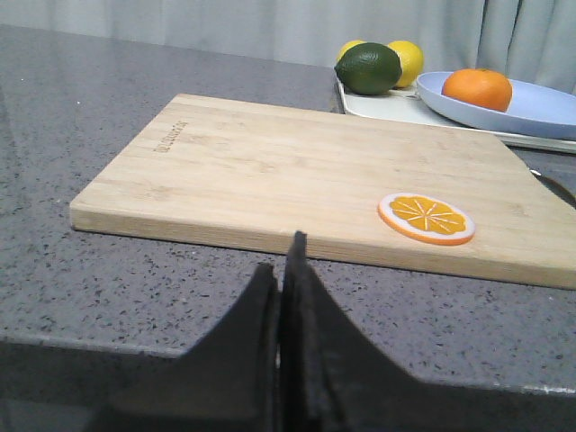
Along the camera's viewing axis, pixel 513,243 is 26.7cm out.
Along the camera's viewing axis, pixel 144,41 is 75.2cm out.
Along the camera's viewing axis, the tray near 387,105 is 57.3cm out.
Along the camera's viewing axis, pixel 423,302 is 23.2cm out.
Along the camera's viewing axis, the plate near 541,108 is 61.1cm out.
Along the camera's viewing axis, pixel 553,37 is 72.6cm out.
